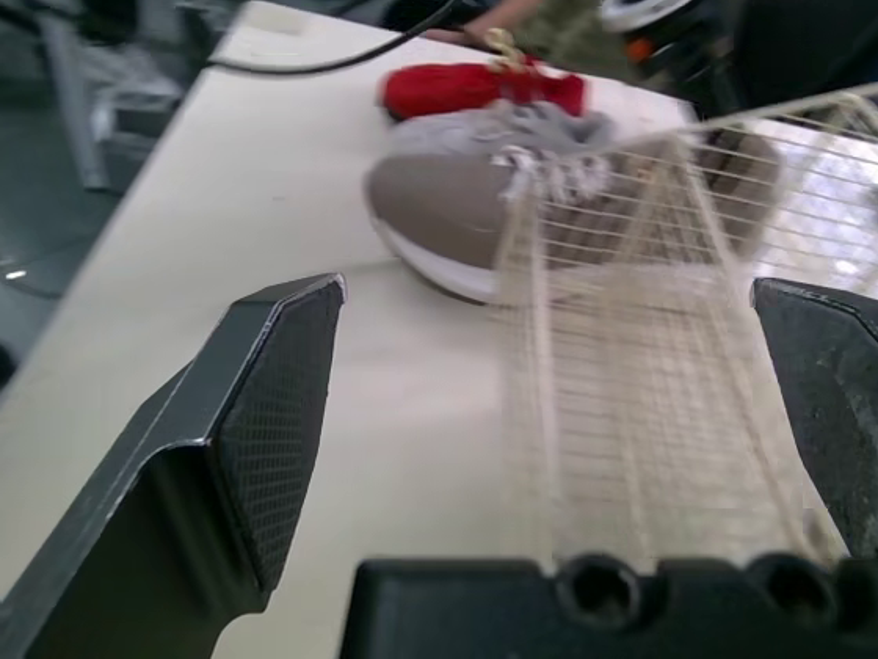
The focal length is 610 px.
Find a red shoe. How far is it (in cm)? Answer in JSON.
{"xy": [419, 90], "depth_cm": 46.4}
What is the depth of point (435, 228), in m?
0.34
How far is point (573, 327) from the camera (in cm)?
35.8
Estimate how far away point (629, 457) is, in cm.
30.3
